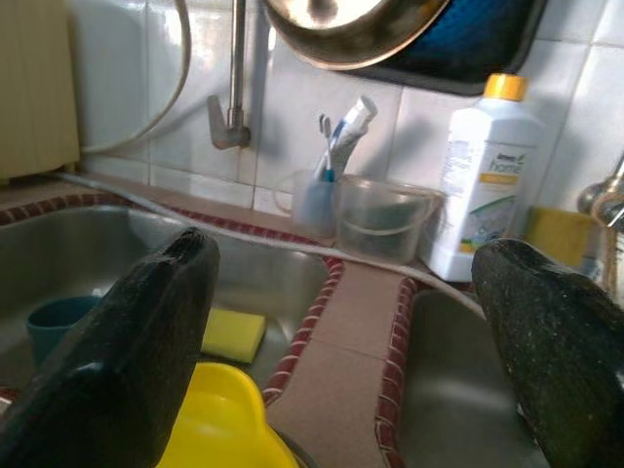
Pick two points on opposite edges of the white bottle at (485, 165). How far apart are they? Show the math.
Real size ≈ 22.7 cm
Opposite edges: (457, 281), (508, 75)
Apparent size = √((508 - 457)² + (281 - 75)²) = 212 px
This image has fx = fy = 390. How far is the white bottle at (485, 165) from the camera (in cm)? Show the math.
Distance = focal length × real size / apparent size = 390 × 22.7 / 212 = 41.8 cm
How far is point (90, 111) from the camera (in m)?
0.641
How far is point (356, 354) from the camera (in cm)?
31.0
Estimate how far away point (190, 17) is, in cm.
55.4
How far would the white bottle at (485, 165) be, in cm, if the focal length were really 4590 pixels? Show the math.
Distance = focal length × real size / apparent size = 4590 × 22.7 / 212 = 491.5 cm
